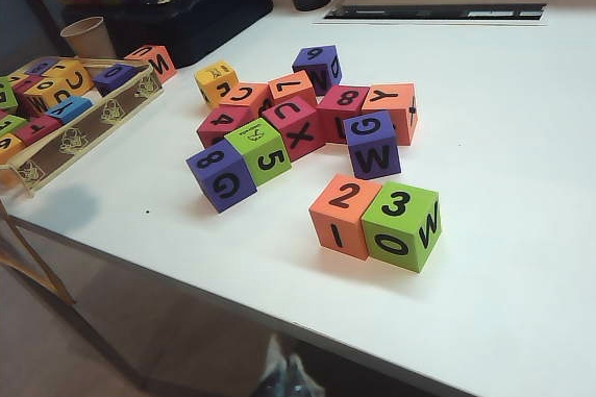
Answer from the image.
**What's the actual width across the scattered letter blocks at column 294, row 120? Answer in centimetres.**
A gripper closing on the scattered letter blocks at column 294, row 120 needs an opening of about 4.9 cm.

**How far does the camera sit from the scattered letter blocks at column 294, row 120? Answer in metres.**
Relative to the camera, the scattered letter blocks at column 294, row 120 sits at a depth of 0.540 m.

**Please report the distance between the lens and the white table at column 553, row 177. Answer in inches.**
From the lens, the white table at column 553, row 177 is about 18.0 in away.

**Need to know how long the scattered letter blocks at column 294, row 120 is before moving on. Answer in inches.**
The maximum extent of the scattered letter blocks at column 294, row 120 is roughly 2.7 in.

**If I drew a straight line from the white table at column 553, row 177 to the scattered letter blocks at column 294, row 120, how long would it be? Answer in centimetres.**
The actual distance between the white table at column 553, row 177 and the scattered letter blocks at column 294, row 120 is close to 27.7 cm.

